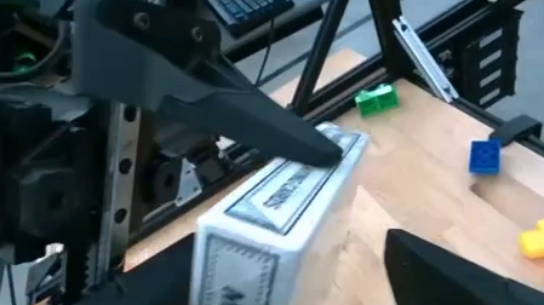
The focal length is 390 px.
Which is further off, pixel (482, 292) or pixel (89, 139)?
Comparing pixel (482, 292) with pixel (89, 139), the object at greater depth is pixel (89, 139).
Estimate the distance from the camera to the deck at pixel (273, 243). (in centimeters)
As far as I can tell, the deck at pixel (273, 243) is 6.4 centimetres from the camera.
Pixel (121, 185) nearer to the lens than pixel (405, 92)? Return a boolean.
True
is the camera less than 5 centimetres away from pixel (44, 182)
Return a boolean.
False
How much distance separates the camera from pixel (216, 162)? (in centimeters)
In camera coordinates, pixel (216, 162) has a depth of 63.6 centimetres.
How far away does pixel (383, 139) sit from the point where this was shot? (in centimeters)
Looking through the camera, pixel (383, 139) is about 59.7 centimetres away.
How far is pixel (383, 139) away from the deck at pixel (273, 243)? (in centimeters)
Straight-line distance, pixel (383, 139) to the deck at pixel (273, 243): 55.9 centimetres.
How far off is pixel (482, 292) from pixel (216, 162)? (in centimeters)
Between pixel (216, 162) and pixel (482, 292), the distance is 58.2 centimetres.
